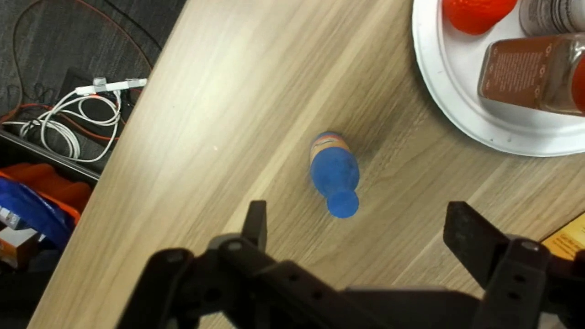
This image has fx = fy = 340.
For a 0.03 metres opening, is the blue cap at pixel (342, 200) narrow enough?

Yes

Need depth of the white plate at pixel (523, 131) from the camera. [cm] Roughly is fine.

Approximately 26 centimetres.

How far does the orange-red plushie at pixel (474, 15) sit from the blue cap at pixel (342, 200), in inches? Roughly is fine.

About 6 inches.

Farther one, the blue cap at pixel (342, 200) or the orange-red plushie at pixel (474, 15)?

Probably the orange-red plushie.

